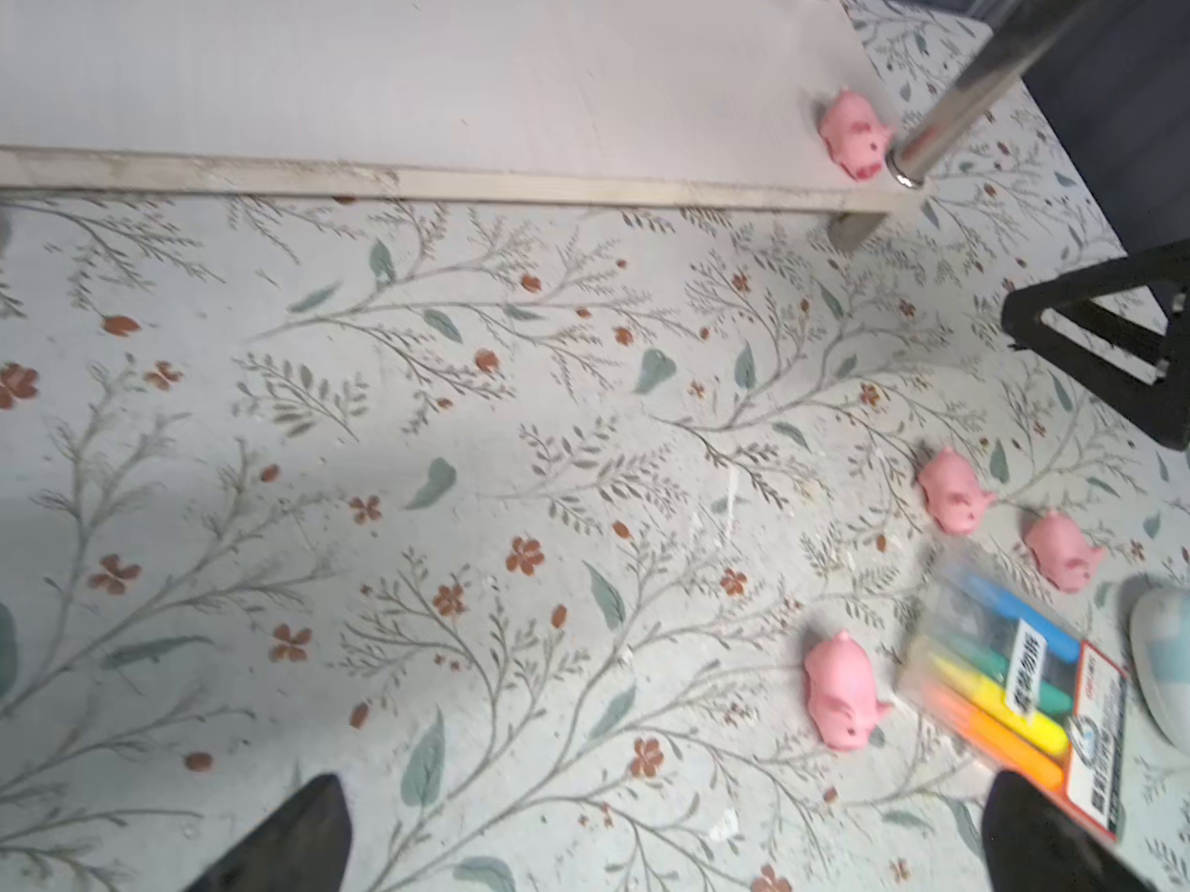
**Any idea how wide the pink pig located at 845,702 is, in centimeters? Format: JSON**
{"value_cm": 3.4}

**What distance is the figurine located at 959,500 from the camera at, in centimeters? Format: JSON**
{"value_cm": 37.4}

